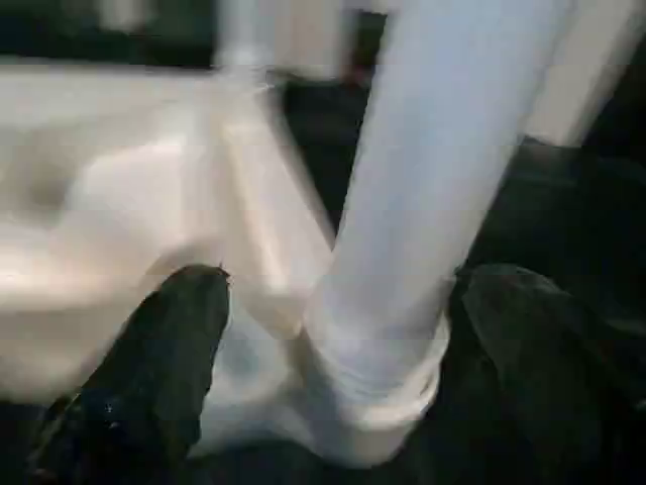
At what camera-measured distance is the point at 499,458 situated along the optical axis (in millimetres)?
159

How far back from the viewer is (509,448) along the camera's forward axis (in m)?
0.162

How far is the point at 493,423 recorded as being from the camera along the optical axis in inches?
6.71

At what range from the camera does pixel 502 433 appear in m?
0.167

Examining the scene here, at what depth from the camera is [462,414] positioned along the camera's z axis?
0.173 meters

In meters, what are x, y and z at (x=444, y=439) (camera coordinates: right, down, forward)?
(0.051, 0.079, 0.163)

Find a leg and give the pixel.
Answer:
(444, 181)

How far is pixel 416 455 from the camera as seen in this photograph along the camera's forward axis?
0.513 feet

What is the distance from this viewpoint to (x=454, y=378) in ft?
0.611

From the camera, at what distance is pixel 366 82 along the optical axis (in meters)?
0.531

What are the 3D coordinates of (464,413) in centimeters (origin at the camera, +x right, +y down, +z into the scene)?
(6.2, 7.3, 17.3)
